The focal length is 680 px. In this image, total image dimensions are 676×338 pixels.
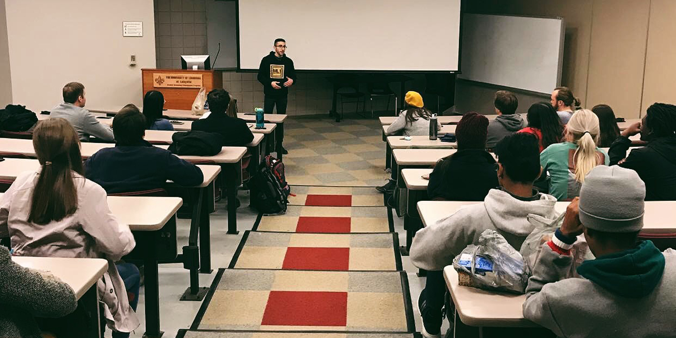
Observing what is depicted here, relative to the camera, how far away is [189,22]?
10367 mm

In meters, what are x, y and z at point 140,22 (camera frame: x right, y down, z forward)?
(-2.75, -2.03, 9.46)

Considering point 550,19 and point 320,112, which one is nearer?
point 550,19

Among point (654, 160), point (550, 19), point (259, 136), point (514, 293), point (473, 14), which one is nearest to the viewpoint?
point (514, 293)

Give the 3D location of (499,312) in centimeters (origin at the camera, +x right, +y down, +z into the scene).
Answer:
(51, 45, 214)

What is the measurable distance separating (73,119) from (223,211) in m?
1.48

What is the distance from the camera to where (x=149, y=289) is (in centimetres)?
346

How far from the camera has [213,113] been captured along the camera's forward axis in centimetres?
566

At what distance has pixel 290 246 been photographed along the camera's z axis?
5.12m

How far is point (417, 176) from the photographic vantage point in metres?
4.36

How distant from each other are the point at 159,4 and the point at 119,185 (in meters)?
7.17

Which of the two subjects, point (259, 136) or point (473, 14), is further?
point (473, 14)

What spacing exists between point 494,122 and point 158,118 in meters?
2.97

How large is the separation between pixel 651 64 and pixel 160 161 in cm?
611

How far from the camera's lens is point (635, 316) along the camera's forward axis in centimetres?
180

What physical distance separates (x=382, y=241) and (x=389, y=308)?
1344 mm

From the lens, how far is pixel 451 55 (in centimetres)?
984

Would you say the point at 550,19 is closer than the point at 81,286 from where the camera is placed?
No

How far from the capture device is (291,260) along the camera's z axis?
4.82 meters

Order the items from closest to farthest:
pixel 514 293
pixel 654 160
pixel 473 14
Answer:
pixel 514 293 < pixel 654 160 < pixel 473 14

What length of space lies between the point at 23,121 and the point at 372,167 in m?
3.83

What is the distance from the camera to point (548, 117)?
4.69 m

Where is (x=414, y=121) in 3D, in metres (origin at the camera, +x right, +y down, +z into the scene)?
(0.70, -0.44, 6.26)
